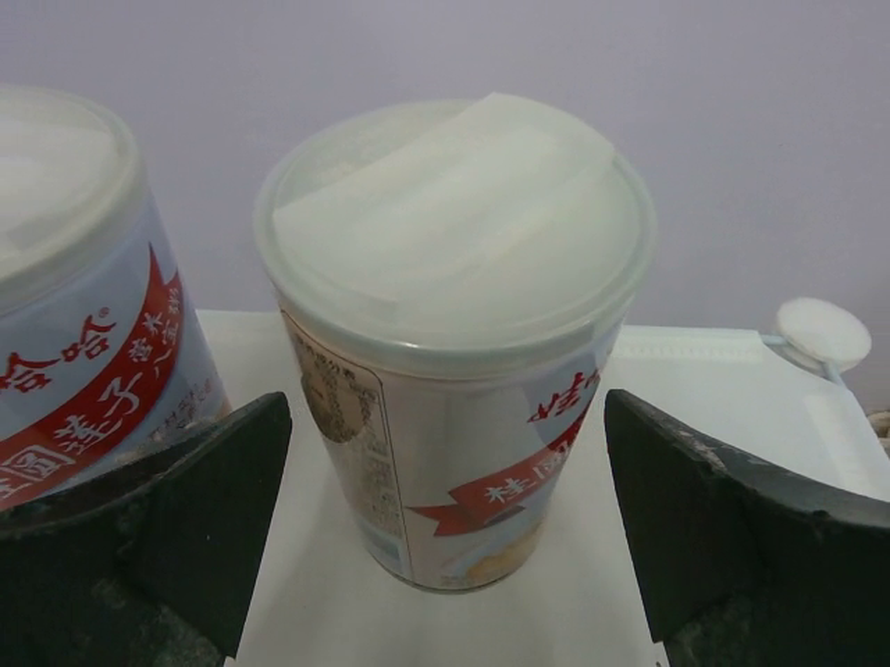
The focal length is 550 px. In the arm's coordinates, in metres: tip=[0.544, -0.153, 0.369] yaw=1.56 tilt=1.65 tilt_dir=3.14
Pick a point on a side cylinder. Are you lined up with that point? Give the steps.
Side cylinder: pixel (77, 320)
Spot straight below the gripper: (444, 402)
Offset right in the image ≈ -0.064 m
Offset up in the image ≈ -0.025 m (as if seen from straight overhead; perspective puts the point's pixel above the landing spot)
Image right, in the arm's axes = (cos(yaw), sin(yaw)) = (cos(1.56), sin(1.56)) = (0.011, 1.000)
Image up, in the arm's axes = (-sin(yaw), cos(yaw)) = (-1.000, 0.011)
Move = offset right × image right + offset up × image up = -0.064 × (0.011, 1.000) + (-0.025) × (-1.000, 0.011) = (0.024, -0.064) m
Target = tip + move = (0.544, -0.153) + (0.024, -0.064) = (0.568, -0.217) m
Length of the move = √(0.024² + (-0.064)²) = 0.068 m
Lined up (within 0.02 m)? 0.068 ≥ 0.02, so no
